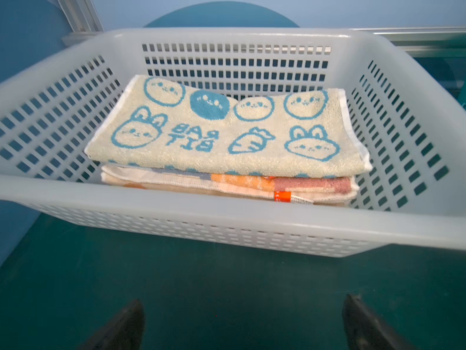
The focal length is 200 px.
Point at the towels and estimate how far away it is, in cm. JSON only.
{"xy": [225, 133], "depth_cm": 20.8}
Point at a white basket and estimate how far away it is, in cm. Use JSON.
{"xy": [238, 210], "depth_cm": 10.1}
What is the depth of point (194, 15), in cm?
32.9
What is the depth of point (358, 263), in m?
0.171
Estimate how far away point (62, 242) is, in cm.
18.7
